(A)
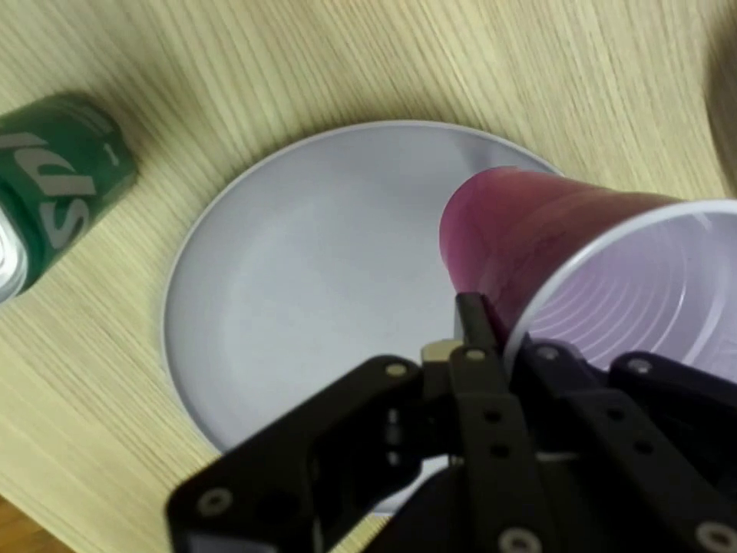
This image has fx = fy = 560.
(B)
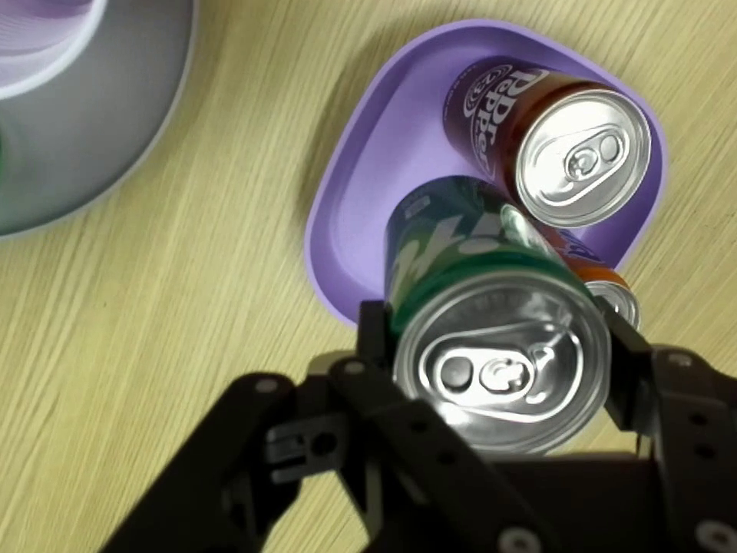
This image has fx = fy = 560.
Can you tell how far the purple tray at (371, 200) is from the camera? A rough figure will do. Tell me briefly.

The purple tray at (371, 200) sits about 321mm away.

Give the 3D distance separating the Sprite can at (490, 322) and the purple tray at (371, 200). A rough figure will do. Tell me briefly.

About 193mm.

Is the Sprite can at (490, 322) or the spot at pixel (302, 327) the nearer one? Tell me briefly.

The Sprite can at (490, 322) is closer to the camera.

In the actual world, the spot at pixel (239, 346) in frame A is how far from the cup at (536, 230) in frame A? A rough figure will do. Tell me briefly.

About 226mm apart.

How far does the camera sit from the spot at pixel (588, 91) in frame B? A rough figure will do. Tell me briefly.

About 210mm from the camera.

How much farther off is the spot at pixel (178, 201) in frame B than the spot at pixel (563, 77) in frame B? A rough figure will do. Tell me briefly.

Roughly 85mm farther from the camera.

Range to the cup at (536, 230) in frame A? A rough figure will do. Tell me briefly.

I'd estimate 154mm.

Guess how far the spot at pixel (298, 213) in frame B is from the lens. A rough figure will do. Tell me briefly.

The depth is 323mm.

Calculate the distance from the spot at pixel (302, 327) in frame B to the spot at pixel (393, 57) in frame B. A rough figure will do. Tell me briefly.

It's about 171mm.

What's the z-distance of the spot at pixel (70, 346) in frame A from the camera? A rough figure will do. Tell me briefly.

Roughly 349mm from the viewpoint.

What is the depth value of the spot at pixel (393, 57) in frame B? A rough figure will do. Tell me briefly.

I'd estimate 277mm.

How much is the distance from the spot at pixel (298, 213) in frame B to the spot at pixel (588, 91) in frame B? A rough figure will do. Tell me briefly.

roughly 170mm

